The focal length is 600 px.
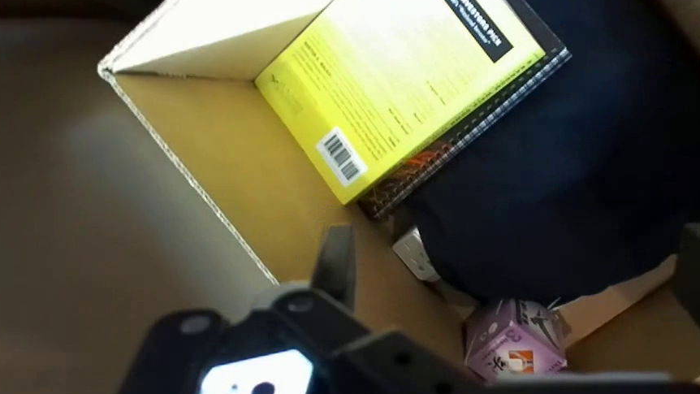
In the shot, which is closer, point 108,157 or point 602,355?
point 108,157

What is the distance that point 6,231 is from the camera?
286 millimetres

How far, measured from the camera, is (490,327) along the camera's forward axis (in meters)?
0.506

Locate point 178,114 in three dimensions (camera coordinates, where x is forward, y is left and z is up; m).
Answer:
(0.372, 0.103, 0.050)

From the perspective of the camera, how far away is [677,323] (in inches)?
17.99

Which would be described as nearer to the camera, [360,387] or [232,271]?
[360,387]

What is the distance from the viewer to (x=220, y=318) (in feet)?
0.380

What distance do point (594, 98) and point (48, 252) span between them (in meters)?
0.398

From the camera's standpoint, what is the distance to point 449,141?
0.499 meters

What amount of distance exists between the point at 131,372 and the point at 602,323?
528mm

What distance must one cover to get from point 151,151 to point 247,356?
299 millimetres

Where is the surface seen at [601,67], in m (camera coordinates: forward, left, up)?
(0.466, -0.204, 0.106)

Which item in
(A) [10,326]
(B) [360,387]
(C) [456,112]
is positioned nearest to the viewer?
(B) [360,387]

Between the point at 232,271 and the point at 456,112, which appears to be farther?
the point at 456,112

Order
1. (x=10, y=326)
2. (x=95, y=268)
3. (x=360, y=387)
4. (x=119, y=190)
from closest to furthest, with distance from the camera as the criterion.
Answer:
(x=360, y=387) < (x=10, y=326) < (x=95, y=268) < (x=119, y=190)

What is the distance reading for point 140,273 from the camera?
0.328 m

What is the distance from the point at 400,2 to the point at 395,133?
10.5cm

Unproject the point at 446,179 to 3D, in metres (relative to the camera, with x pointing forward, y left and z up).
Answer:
(0.506, -0.083, 0.015)

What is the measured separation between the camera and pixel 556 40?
1.496ft

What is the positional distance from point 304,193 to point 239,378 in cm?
35.4

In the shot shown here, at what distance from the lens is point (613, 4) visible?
45.9 cm

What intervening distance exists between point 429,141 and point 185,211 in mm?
219

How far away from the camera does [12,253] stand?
0.281 m
